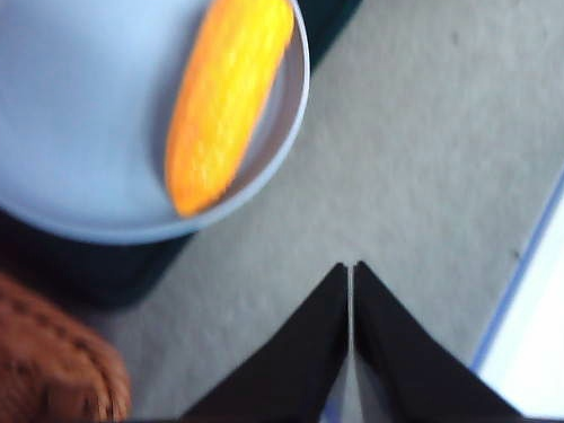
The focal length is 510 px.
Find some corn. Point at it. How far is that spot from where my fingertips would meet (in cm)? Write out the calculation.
Where the fingertips would meet: pixel (355, 276), depth ~ 12.3 cm
Corn: pixel (228, 89), depth ~ 27.5 cm
Forward = object depth - fingertip depth = 27.5 - 12.3 = 15.2 cm
Right of the fingertips ~ -6.7 cm
Down from the fingertips ~ -6.4 cm
Distance = sqrt(forward**2 + right**2 + down**2) = sqrt(15.2**2 + (-6.7)**2 + (-6.4)**2) = 17.8 cm
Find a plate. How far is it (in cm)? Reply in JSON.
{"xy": [73, 51], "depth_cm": 30.4}
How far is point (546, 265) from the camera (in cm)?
38.2
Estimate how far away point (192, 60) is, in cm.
28.9
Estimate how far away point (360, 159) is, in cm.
35.1
